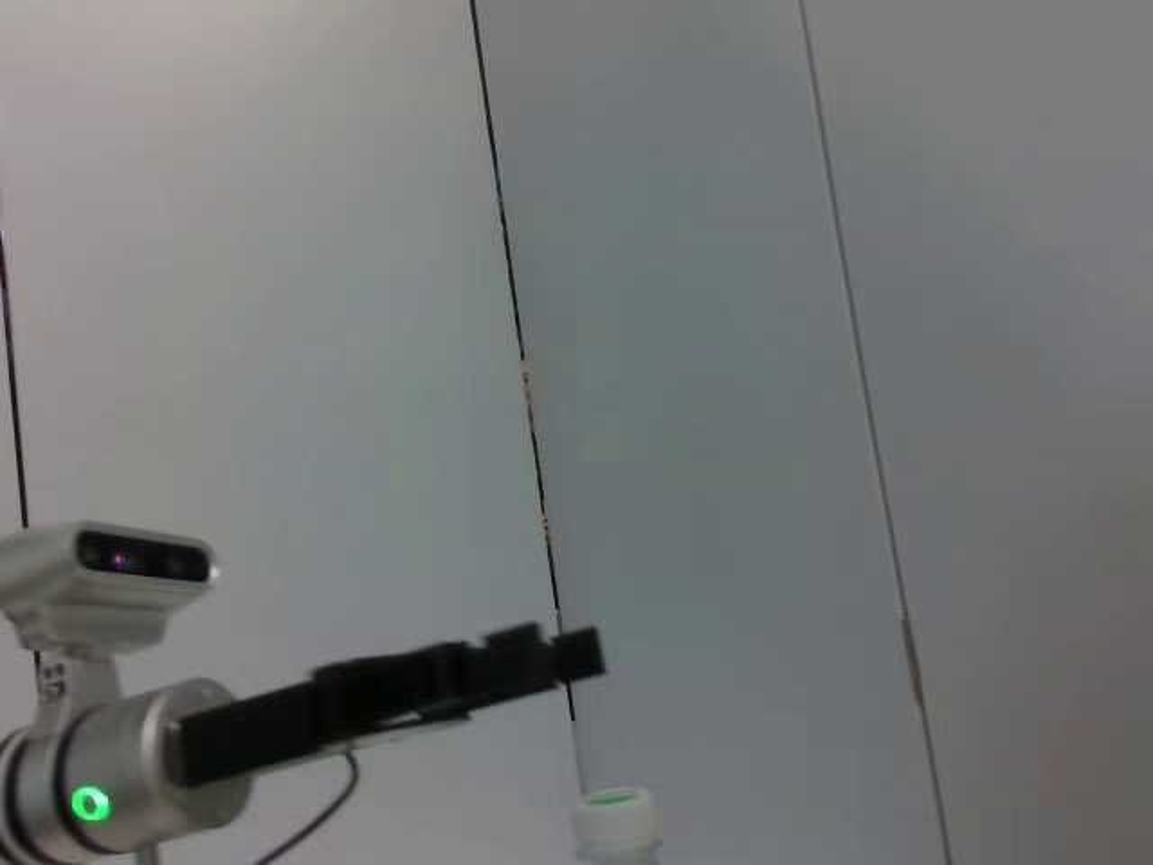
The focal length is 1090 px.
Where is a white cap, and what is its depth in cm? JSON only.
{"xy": [615, 820], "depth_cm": 40.9}
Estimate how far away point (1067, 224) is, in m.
0.515
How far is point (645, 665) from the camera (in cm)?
83.6
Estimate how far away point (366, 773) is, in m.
0.844
